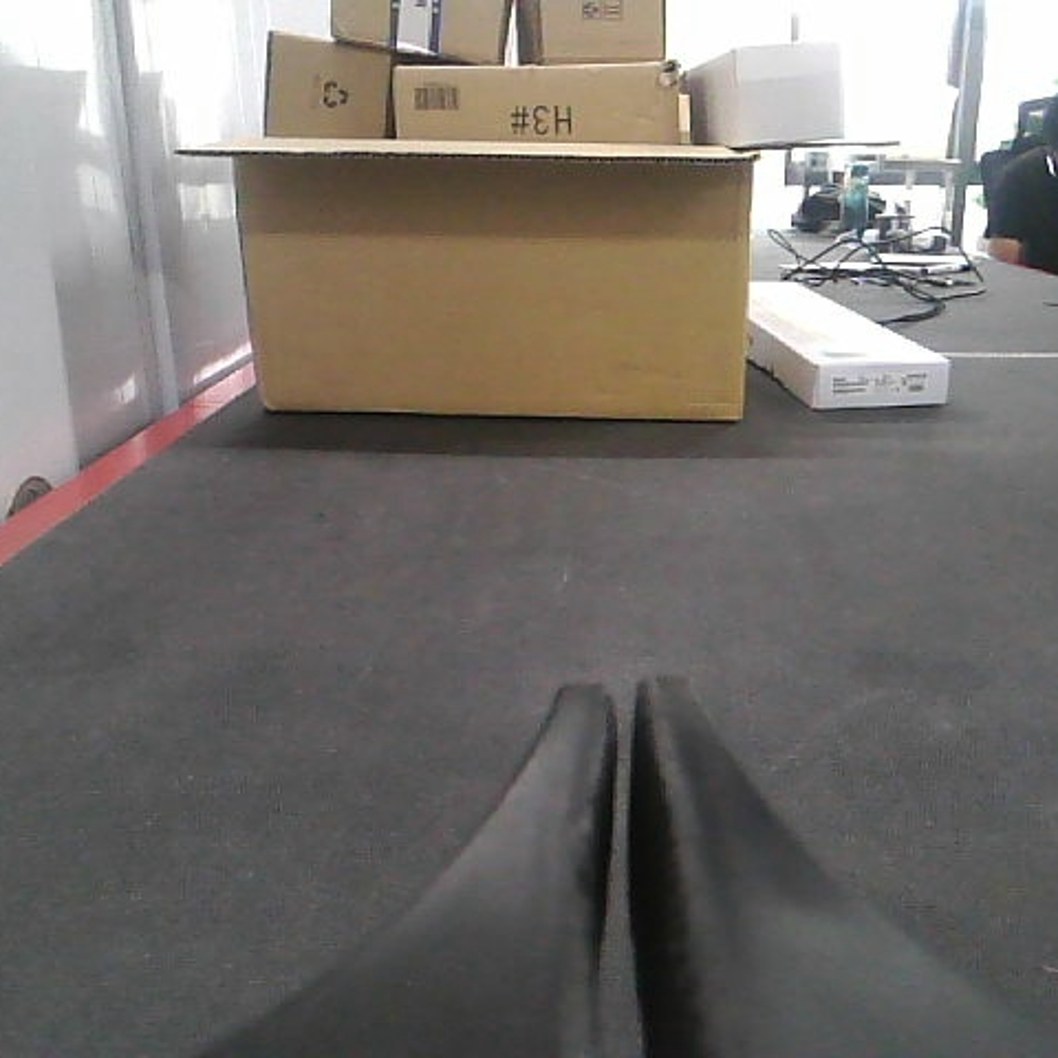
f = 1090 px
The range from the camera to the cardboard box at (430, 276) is 95 cm.
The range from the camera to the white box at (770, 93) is 85 cm.
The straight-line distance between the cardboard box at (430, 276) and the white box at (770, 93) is 33 cm.
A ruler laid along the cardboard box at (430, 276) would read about 44 cm.
